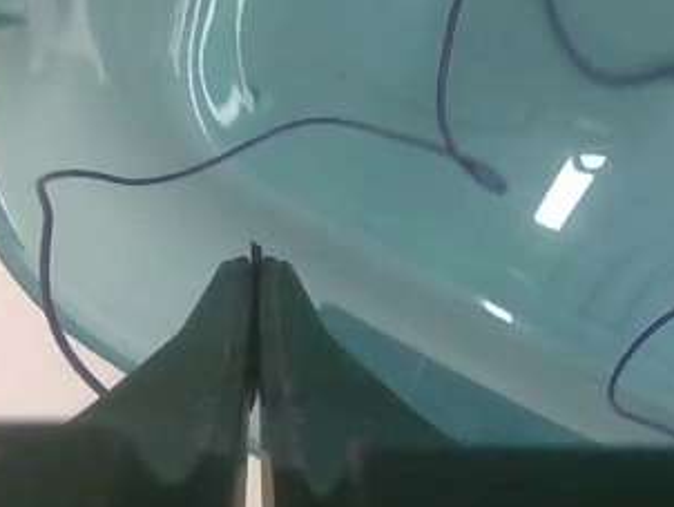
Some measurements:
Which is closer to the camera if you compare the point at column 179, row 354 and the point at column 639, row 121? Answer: point at column 179, row 354
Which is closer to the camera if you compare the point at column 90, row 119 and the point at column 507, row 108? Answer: point at column 507, row 108
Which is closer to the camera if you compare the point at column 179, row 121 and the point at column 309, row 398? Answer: point at column 309, row 398
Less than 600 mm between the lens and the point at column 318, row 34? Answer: Yes.
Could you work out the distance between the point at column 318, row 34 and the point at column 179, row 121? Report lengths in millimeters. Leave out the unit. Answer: 61
